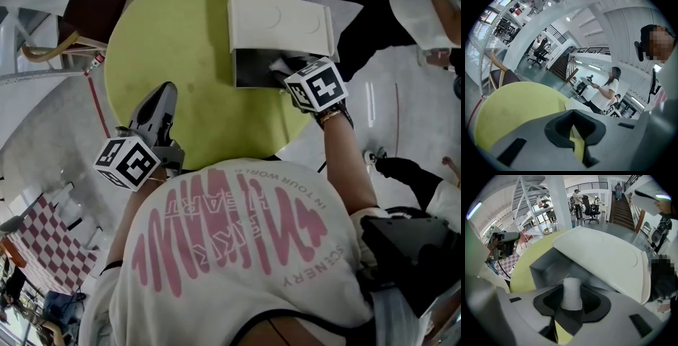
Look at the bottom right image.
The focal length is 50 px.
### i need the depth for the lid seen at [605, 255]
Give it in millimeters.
Approx. 93 mm

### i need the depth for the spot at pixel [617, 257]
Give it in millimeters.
Approx. 85 mm

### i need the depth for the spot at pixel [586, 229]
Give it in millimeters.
Approx. 161 mm

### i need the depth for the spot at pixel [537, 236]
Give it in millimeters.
Approx. 2245 mm

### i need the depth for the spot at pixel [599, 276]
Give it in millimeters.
Approx. 75 mm

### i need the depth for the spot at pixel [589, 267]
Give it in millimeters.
Approx. 86 mm

